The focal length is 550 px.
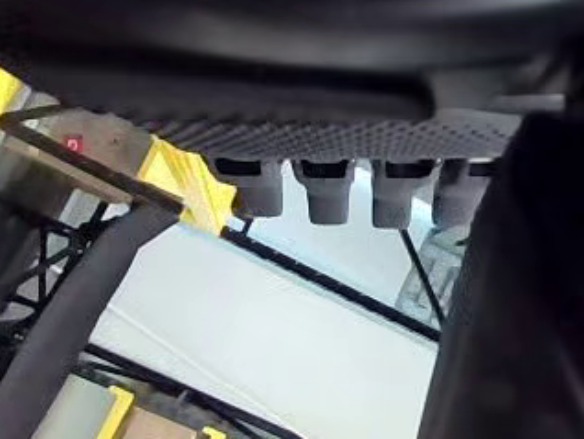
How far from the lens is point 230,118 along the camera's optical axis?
0.239 feet

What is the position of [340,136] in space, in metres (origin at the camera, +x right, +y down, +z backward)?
(0.007, -0.011, -0.079)

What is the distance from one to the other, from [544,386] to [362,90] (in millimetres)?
35

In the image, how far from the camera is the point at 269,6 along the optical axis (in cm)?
5.0

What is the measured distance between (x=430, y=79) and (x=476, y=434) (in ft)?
0.114

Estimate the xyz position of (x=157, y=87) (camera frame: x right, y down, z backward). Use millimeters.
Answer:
(-14, -13, -62)

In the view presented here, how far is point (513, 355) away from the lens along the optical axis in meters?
0.046

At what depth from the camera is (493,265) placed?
50 mm

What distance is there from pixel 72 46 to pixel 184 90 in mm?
11

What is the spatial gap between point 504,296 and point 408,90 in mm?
24

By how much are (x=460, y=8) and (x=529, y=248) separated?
2.0 centimetres

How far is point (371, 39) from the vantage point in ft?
0.165

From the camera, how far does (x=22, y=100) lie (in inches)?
64.25

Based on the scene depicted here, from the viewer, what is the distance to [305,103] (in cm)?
6.5

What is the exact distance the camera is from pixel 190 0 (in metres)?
0.051

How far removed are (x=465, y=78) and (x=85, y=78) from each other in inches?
1.50

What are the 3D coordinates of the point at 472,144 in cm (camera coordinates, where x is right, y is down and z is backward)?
(2.4, -1.0, -7.4)

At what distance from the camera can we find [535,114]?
53 mm
